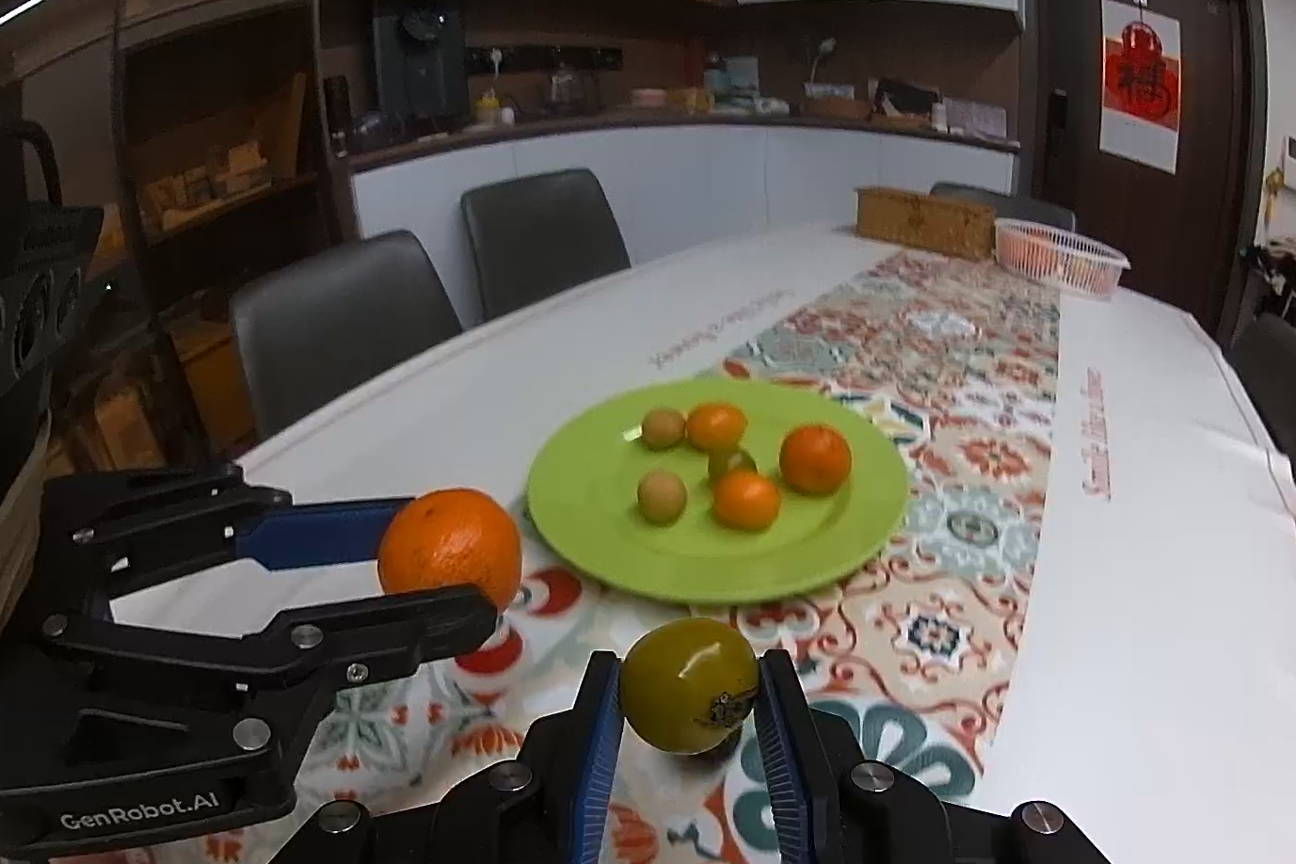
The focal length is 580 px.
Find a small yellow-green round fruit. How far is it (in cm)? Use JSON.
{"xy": [688, 682], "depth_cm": 10.3}
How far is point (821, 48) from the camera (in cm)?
168.0
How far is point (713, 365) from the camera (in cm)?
49.4
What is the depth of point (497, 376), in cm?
50.5
